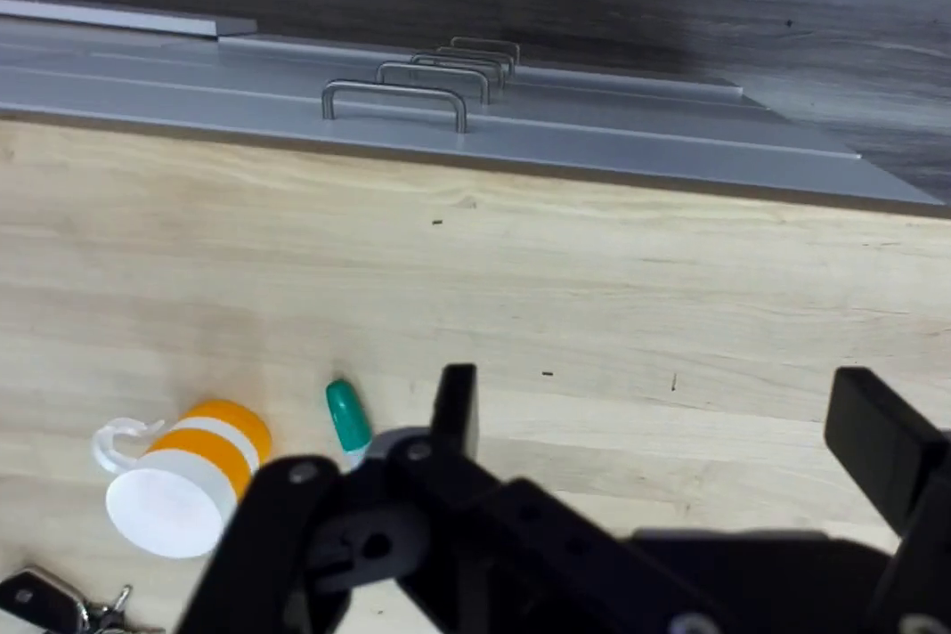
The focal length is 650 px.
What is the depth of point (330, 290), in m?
0.430
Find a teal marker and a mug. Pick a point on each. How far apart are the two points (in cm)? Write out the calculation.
Teal marker: at (348, 417), depth: about 45.1 cm
Mug: at (174, 492), depth: about 40.4 cm
Difference across the image: about 10.2 cm
Depth difference = 45.1 - 40.4 = 4.7 cm
Total distance = sqrt(difference across the image^2 + depth difference^2) = sqrt(10.2^2 + 4.7^2) = 11.2 cm
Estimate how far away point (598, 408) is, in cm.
45.8
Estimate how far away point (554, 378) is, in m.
0.450
